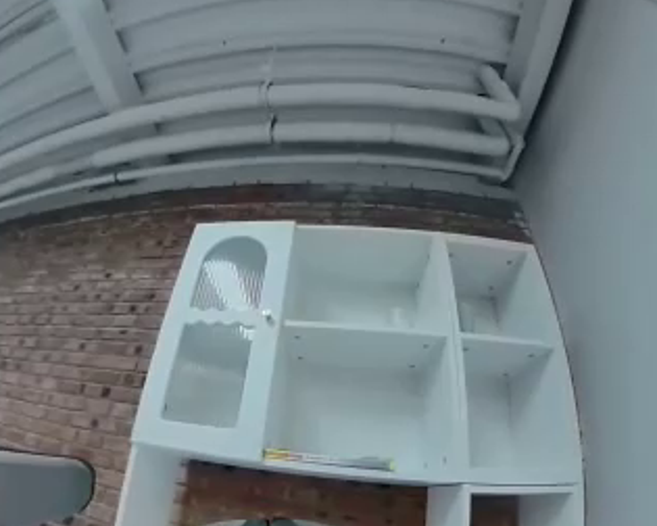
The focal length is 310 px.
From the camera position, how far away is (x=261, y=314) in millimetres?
713

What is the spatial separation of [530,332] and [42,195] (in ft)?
7.830

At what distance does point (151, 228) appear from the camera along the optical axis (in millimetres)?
1408

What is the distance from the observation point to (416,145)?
4.500ft

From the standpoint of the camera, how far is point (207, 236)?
2.916 feet

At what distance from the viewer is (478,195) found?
5.211ft

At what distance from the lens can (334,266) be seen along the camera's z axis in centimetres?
101.1

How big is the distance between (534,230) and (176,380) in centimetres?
157.0

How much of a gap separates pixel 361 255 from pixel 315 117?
754 millimetres

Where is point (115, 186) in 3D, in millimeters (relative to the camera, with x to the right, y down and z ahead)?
(-1159, -495, 1579)

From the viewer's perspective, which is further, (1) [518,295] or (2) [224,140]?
(2) [224,140]

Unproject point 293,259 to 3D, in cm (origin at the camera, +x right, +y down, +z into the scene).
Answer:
(-9.5, -1.0, 87.0)

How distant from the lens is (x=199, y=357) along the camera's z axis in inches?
25.67

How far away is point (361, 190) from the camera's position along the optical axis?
1.555 metres

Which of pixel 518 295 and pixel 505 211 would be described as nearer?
pixel 518 295

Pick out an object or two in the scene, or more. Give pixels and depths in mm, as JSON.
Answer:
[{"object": "thin strip", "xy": [326, 460], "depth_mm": 515}]

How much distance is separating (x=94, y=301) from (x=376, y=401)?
120.9cm

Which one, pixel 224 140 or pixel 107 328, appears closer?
pixel 107 328
